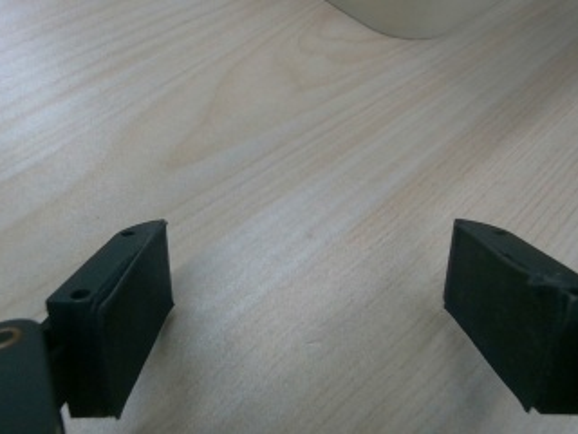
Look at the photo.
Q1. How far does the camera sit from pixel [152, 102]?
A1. 0.141 meters

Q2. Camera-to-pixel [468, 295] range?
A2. 0.087 meters

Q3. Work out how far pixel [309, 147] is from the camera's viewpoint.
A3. 0.135 meters

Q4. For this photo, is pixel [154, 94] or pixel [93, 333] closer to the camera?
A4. pixel [93, 333]

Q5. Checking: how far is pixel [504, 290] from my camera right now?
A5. 0.076 meters

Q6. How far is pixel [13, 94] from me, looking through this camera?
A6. 0.138 meters

